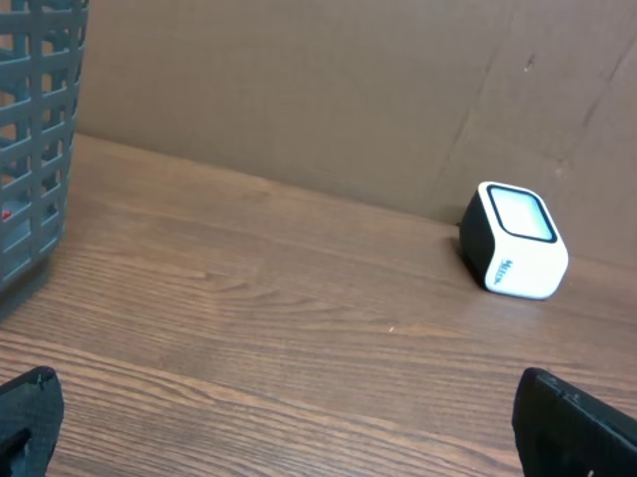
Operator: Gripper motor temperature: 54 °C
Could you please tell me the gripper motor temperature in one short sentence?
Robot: The gripper motor temperature is 54 °C.
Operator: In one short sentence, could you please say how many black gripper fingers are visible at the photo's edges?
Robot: Two black gripper fingers are visible.
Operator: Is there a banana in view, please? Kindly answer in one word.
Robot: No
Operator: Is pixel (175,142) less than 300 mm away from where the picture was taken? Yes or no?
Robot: no
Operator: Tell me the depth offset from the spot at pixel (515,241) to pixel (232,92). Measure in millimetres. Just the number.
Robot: 94
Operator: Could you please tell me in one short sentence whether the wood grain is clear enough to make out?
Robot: Yes, the wood grain is clear enough to make out.
